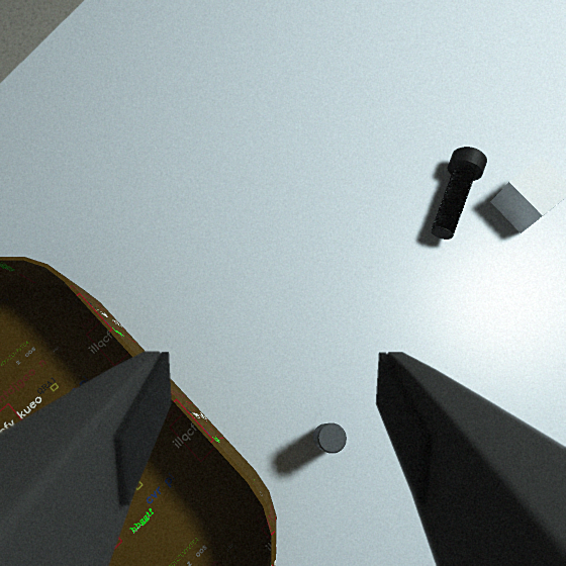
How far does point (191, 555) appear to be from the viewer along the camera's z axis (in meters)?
0.298

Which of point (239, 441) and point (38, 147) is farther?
point (38, 147)

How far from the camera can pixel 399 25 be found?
0.410 m

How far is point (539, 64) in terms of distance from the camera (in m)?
0.400

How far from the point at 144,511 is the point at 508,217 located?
313 mm

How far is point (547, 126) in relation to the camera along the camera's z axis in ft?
1.259

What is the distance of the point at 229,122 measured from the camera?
1.258 ft

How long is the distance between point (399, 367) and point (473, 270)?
0.862ft

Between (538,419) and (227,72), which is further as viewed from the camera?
(227,72)

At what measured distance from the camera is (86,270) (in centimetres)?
35.0

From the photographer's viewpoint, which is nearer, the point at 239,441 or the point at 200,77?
the point at 239,441

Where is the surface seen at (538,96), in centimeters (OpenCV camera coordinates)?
(19.9, -14.5, 39.1)

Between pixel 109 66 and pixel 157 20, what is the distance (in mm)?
56

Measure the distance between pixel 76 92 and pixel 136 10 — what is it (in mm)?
89

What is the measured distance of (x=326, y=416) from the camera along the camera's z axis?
0.323 meters

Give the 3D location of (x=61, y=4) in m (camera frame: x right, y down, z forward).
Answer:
(-0.563, -0.707, 1.276)

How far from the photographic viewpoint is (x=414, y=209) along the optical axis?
1.195ft

